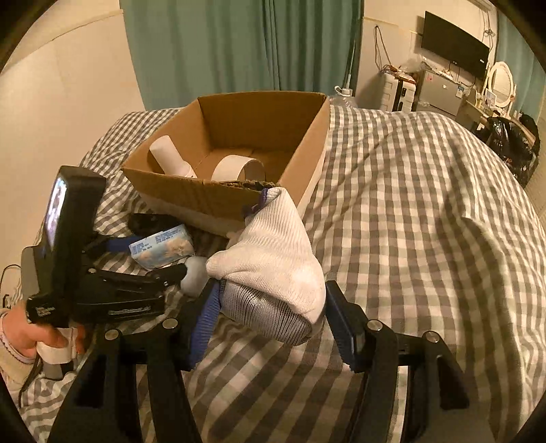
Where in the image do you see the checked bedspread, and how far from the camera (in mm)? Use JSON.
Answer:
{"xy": [410, 211], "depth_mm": 186}

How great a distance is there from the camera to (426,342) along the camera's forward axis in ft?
0.183

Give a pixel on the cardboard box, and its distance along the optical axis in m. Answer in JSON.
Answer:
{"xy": [222, 198], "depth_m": 0.171}

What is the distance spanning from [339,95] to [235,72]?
839 mm

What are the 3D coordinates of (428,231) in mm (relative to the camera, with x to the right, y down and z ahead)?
(158, 3, 169)

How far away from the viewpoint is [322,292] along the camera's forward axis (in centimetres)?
10.2

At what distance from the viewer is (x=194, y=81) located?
97.6 centimetres

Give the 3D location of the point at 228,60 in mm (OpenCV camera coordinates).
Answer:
(-334, -1259, 1173)

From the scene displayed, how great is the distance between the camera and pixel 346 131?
32.6 centimetres

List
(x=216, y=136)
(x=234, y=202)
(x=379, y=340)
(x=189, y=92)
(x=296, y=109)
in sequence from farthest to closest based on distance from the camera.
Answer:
(x=189, y=92)
(x=216, y=136)
(x=296, y=109)
(x=234, y=202)
(x=379, y=340)

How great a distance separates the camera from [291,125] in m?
0.281

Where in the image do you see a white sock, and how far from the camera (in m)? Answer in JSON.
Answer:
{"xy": [273, 259], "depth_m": 0.105}

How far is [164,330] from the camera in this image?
6.7 cm

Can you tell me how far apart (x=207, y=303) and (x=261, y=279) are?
0.028 metres

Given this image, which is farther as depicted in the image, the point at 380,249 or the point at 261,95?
the point at 261,95

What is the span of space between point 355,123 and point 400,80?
1.472 m

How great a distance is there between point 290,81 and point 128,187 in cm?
210.0

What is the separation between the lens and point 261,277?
9.9 cm

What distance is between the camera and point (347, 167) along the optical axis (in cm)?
27.8

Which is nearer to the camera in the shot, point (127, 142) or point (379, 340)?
point (379, 340)
